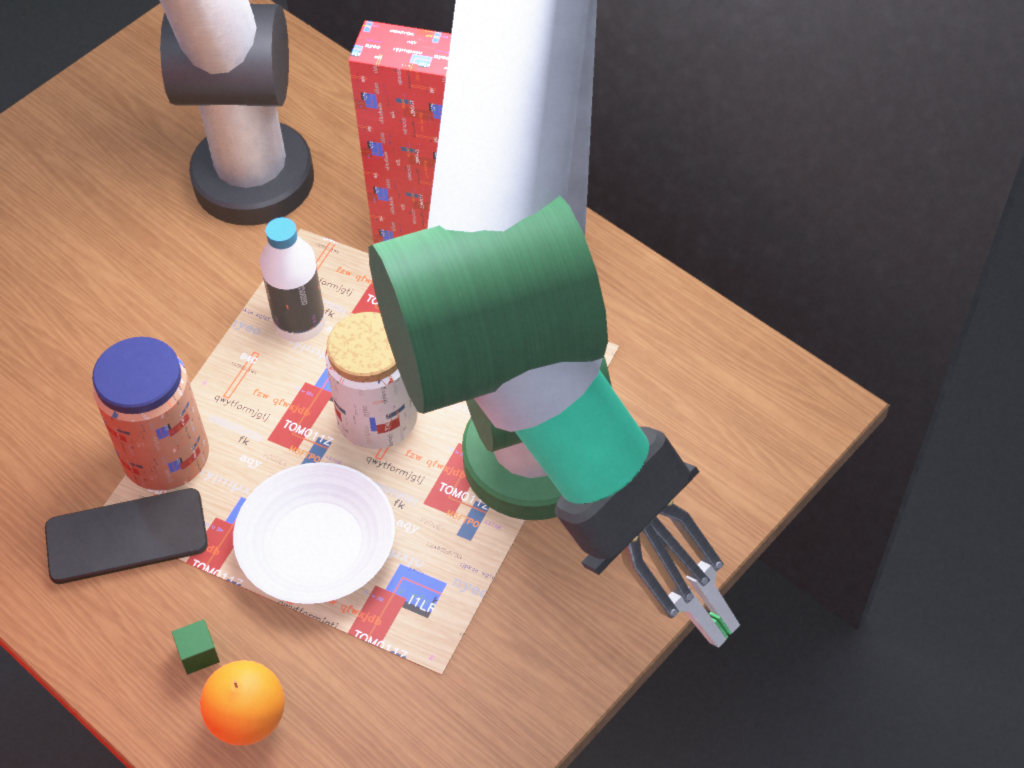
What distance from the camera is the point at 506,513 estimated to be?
1590mm

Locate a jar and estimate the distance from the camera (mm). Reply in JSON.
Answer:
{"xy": [150, 413], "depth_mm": 1514}

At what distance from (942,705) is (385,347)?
1.055 meters

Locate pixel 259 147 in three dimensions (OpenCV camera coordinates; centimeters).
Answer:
(-27.2, -25.5, 176.2)

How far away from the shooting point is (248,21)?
5.290 feet

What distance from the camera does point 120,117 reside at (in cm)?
191.7

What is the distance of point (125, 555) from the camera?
1.572 metres

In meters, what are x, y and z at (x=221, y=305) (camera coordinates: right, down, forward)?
(-0.312, -0.084, 1.756)

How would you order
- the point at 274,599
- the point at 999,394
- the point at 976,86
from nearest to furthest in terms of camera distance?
the point at 976,86 < the point at 274,599 < the point at 999,394

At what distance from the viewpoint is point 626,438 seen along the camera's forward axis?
1030 millimetres

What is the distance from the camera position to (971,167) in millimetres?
1525

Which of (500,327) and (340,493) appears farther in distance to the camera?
(340,493)

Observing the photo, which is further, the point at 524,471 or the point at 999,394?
the point at 999,394

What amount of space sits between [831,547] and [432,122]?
890mm

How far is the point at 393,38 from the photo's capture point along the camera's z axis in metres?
1.566

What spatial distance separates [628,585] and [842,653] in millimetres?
786

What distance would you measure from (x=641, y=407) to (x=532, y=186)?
2.375 feet

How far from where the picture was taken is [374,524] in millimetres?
1582
